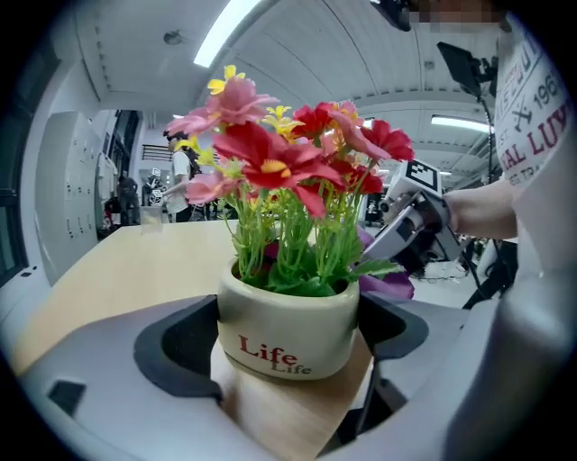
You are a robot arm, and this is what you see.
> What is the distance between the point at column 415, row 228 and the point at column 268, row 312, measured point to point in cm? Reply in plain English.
Around 18.6 cm, point to point.
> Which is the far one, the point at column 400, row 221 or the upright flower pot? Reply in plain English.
The point at column 400, row 221, by depth.
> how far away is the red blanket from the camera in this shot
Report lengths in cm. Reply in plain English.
I'd need a view that shows the red blanket, and this one doesn't.
